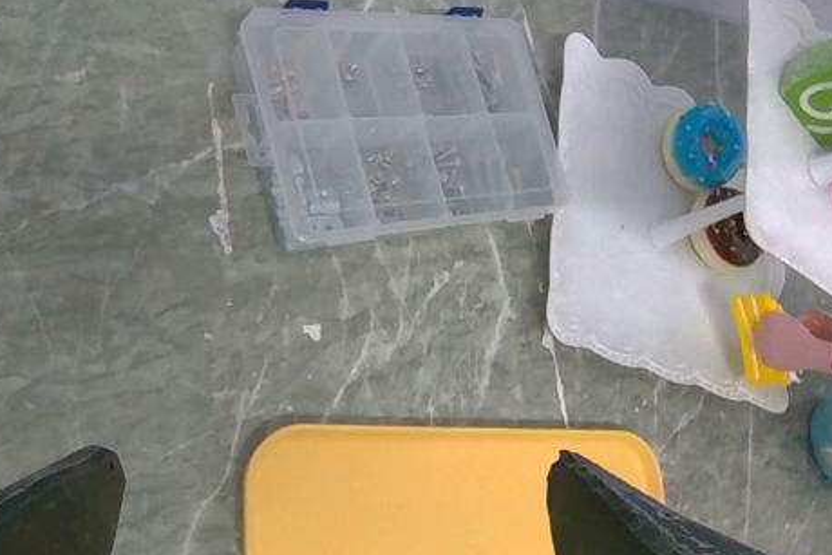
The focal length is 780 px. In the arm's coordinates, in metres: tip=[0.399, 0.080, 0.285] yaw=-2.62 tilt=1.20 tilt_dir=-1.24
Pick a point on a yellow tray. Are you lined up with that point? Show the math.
Yellow tray: pixel (398, 521)
Where the gripper would land if it went straight down: (104, 535)
Offset right in the image ≈ 0.167 m
Offset up in the image ≈ 0.015 m
Image right, in the arm's axes = (cos(yaw), sin(yaw)) = (cos(-2.62), sin(-2.62)) = (-0.867, -0.498)
Image up, in the arm's axes = (-sin(yaw), cos(yaw)) = (0.498, -0.867)
Move = offset right × image right + offset up × image up = 0.167 × (-0.867, -0.498) + 0.015 × (0.498, -0.867) = (-0.137, -0.096) m
Target = tip + move = (0.399, 0.080) + (-0.137, -0.096) = (0.262, -0.016) m
Length of the move = √((-0.137)² + (-0.096)²) = 0.167 m
Lined up (within 0.02 m)? 0.167 ≥ 0.02, so no
